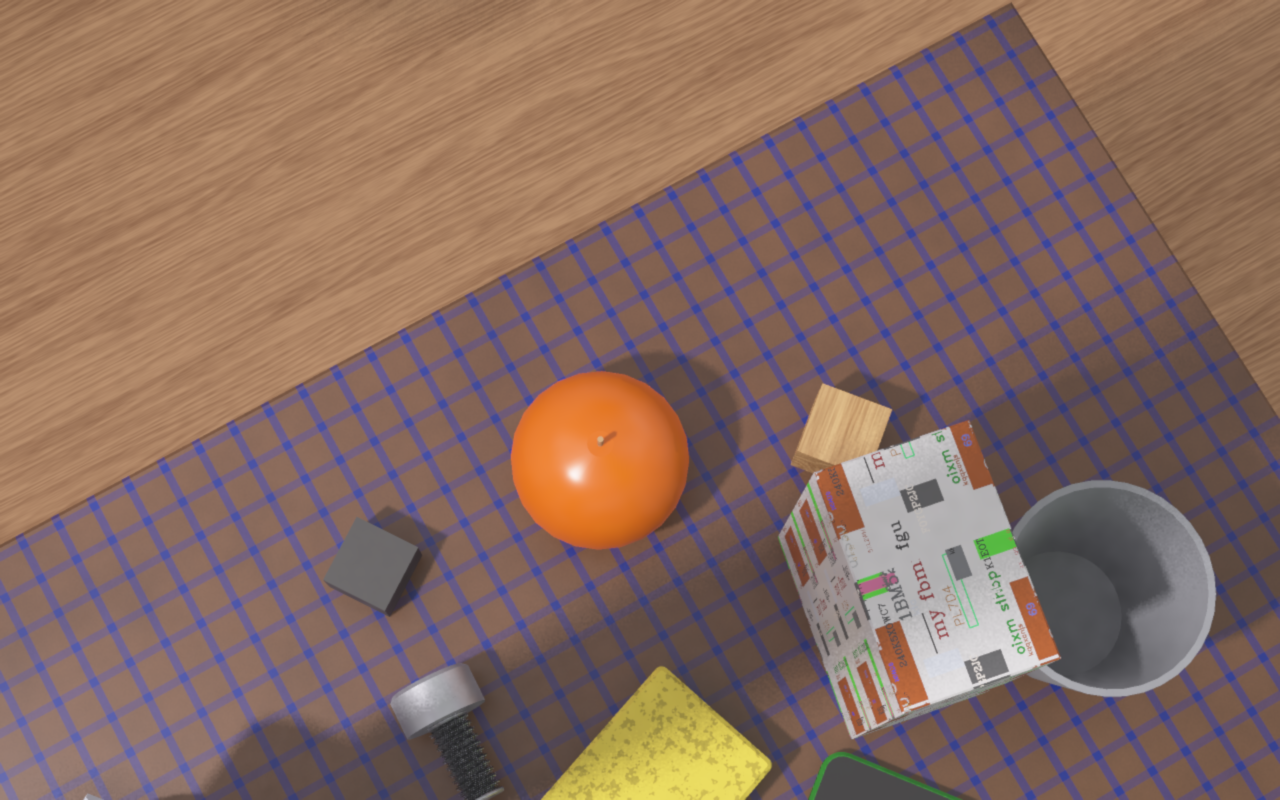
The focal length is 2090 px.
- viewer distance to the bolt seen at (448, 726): 36.1 inches
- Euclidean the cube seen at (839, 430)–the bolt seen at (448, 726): 8.6 inches
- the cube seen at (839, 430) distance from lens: 37.0 inches
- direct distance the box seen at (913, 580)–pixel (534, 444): 7.6 inches
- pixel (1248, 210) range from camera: 78.6 inches
